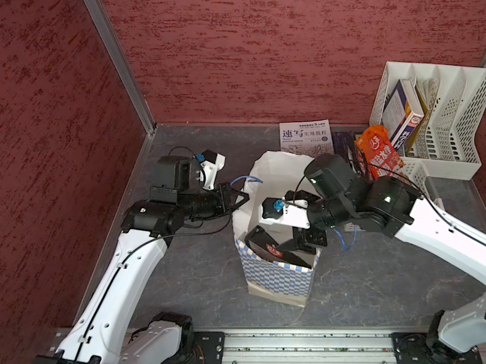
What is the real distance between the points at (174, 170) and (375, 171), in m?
0.567
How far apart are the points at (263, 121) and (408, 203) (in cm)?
87.2
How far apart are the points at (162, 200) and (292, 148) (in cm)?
63.1
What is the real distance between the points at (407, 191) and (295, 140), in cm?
73.0
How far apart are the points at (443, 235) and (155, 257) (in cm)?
43.3
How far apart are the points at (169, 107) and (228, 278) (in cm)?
69.0
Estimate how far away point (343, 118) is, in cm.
125.4
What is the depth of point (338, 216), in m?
0.535
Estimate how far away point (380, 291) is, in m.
0.846
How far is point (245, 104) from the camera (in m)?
1.185
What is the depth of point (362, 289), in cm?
85.0
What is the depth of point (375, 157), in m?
0.937
